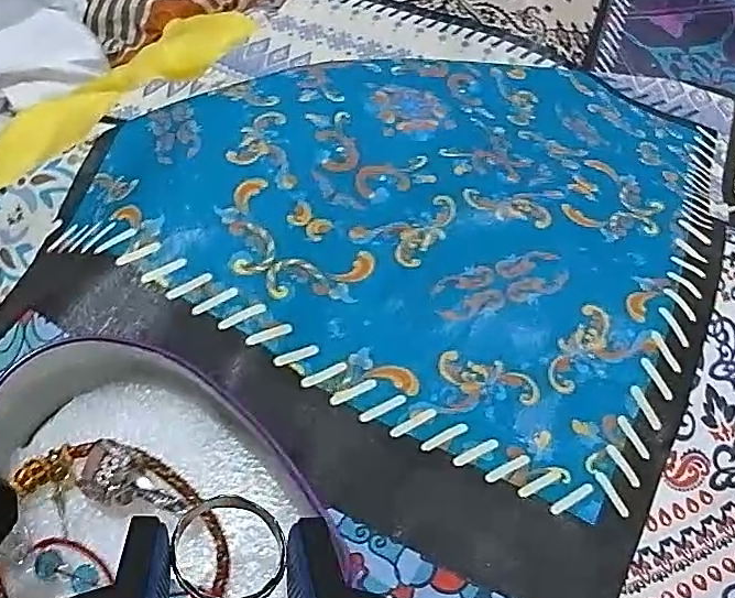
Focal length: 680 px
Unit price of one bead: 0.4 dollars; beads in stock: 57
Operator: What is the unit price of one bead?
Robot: 0.4 dollars
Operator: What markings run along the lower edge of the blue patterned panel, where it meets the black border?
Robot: White slanted stitch-like lines
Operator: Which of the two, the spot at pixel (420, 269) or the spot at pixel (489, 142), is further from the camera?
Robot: The spot at pixel (489, 142)
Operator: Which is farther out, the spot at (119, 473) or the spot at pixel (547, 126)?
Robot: The spot at pixel (547, 126)
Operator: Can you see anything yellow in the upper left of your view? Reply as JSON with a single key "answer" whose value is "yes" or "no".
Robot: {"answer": "yes"}
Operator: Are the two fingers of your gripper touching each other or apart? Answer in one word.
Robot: Apart
